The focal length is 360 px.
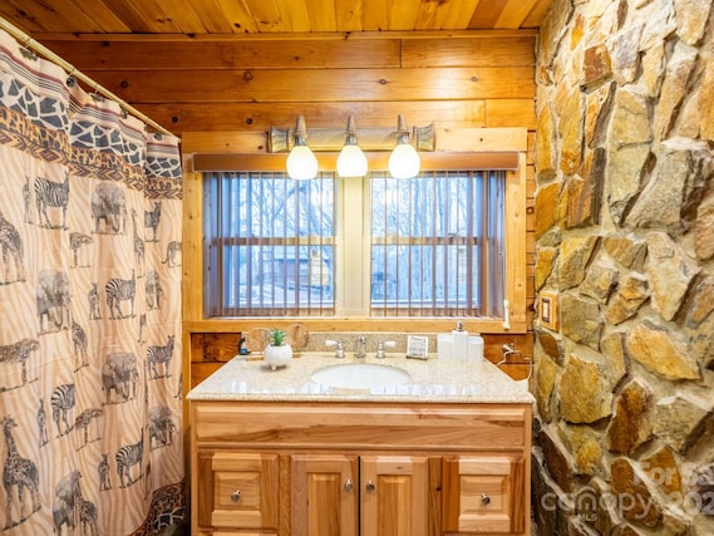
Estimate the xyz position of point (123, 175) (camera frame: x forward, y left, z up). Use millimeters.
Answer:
(1354, 861, 343)

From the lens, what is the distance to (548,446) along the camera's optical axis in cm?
143

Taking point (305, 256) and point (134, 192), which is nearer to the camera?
point (134, 192)

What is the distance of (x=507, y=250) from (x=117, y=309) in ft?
5.32

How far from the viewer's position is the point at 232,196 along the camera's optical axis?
177 cm

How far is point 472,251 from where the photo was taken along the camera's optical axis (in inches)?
67.7

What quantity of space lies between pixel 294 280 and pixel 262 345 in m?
0.34

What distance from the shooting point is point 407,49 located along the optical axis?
1.70m

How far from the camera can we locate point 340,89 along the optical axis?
172 cm

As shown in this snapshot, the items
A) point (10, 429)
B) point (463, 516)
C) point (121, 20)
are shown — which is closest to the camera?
point (10, 429)

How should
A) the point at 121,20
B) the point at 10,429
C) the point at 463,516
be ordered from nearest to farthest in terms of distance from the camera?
the point at 10,429, the point at 463,516, the point at 121,20

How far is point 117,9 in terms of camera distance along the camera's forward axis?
61.0 inches

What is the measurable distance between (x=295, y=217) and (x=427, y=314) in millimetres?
783

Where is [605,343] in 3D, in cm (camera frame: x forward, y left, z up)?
(113, -78, -24)

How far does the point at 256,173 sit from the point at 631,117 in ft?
4.78

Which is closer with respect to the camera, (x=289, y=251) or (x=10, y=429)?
(x=10, y=429)

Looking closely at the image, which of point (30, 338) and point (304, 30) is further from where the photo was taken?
point (304, 30)

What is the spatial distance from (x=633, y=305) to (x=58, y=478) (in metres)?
1.75

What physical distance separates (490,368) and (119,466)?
4.86 ft

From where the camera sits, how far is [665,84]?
0.90 metres

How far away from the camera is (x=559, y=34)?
4.75 ft

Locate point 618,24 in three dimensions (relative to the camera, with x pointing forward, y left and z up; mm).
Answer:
(1077, -780, 727)

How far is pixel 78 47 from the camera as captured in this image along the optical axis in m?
1.73
